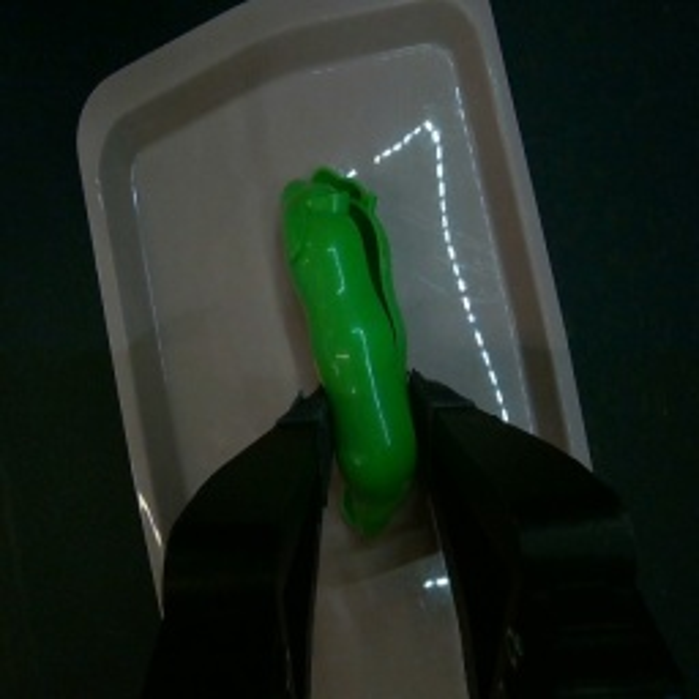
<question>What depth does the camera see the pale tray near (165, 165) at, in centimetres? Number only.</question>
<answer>16</answer>
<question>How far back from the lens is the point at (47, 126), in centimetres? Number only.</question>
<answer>16</answer>
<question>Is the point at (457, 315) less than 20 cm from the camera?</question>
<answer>Yes.</answer>
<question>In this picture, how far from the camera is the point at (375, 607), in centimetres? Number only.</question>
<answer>15</answer>
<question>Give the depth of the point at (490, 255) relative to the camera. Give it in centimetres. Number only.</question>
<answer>15</answer>
